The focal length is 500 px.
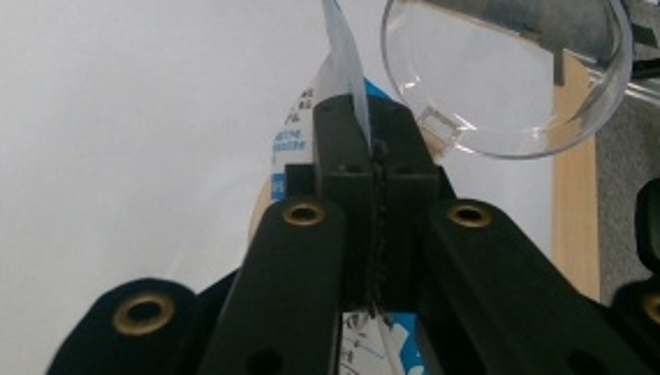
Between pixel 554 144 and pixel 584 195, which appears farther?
pixel 584 195

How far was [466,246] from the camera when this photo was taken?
0.235 feet

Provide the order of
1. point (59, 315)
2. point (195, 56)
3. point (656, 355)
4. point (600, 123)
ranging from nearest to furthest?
1. point (656, 355)
2. point (600, 123)
3. point (59, 315)
4. point (195, 56)

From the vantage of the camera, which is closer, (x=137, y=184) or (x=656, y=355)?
(x=656, y=355)

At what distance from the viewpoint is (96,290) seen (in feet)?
0.803

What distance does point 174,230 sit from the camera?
265mm

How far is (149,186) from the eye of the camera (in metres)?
0.271

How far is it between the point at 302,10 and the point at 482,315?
32.1cm

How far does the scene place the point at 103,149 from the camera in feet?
0.898

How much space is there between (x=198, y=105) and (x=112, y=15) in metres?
0.086

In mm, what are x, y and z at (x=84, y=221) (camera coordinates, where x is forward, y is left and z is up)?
(257, 126, -17)

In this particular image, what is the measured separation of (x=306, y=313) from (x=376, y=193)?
0.036 metres

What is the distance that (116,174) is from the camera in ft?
0.886

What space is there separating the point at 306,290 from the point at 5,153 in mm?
262

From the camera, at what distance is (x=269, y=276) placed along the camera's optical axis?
0.065 meters

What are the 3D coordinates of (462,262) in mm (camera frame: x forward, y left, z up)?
(69, -18, -10)

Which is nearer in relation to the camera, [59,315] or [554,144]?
[554,144]

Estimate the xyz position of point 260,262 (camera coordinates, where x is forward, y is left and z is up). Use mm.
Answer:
(68, 9, -10)

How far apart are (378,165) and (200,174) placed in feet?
0.667

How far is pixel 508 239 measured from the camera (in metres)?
0.073

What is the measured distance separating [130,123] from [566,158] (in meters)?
0.288

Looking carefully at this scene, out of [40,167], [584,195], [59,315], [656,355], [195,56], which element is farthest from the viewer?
[584,195]

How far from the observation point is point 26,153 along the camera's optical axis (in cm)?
26.3
